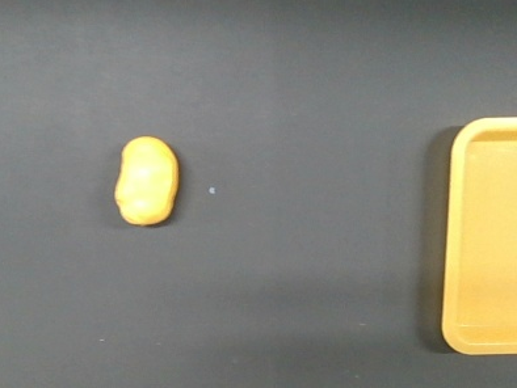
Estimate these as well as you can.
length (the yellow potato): 9 centimetres.
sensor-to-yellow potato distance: 53 centimetres.
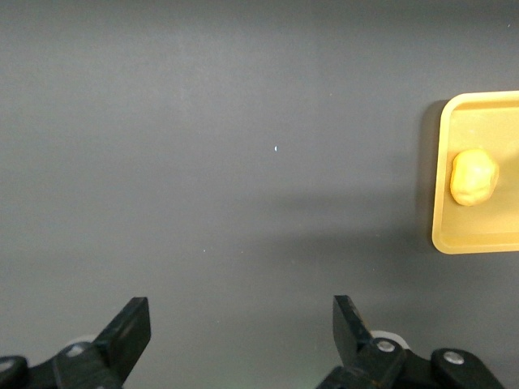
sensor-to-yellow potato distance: 49 centimetres.
